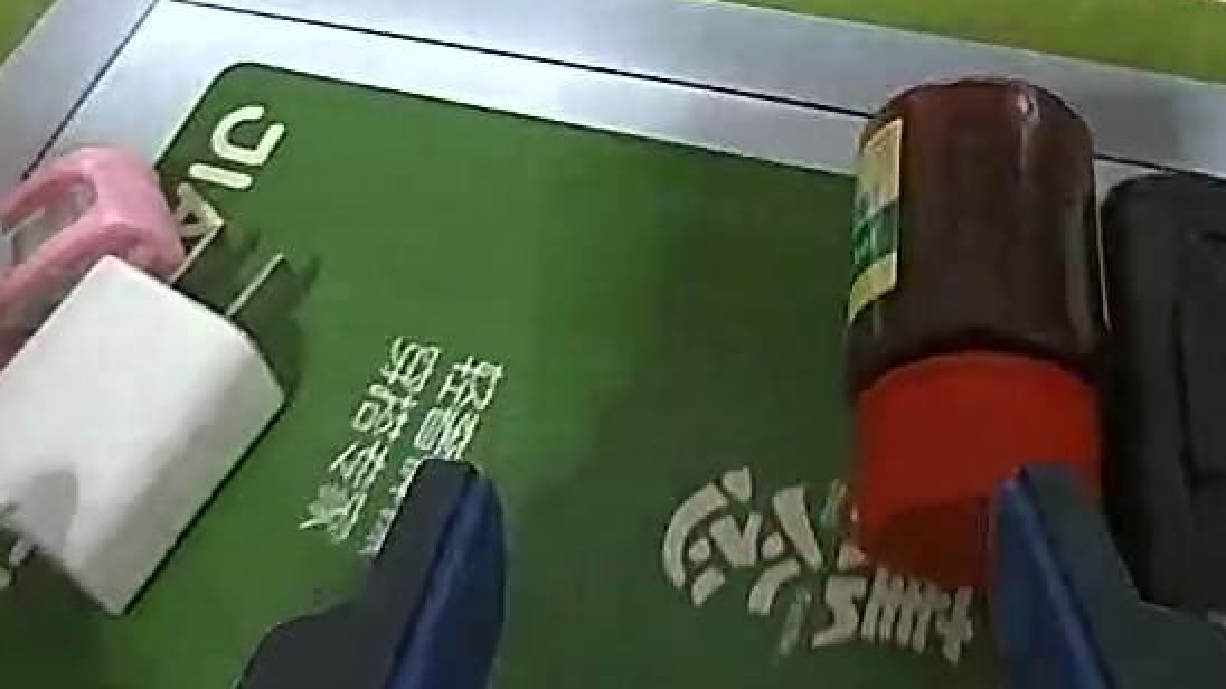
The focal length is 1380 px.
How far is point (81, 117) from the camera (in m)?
0.226
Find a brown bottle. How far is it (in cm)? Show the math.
Location: (969, 321)
Edges: (846, 329), (1101, 329)
Size in the image = 1101 - 846 = 255 px
Physical size ≈ 2.9 cm
Distance from the camera = focal length · physical size / size in the image = 1380 · 2.9 / 255 = 15.7 cm
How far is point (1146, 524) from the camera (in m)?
0.139
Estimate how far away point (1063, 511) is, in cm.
10.8
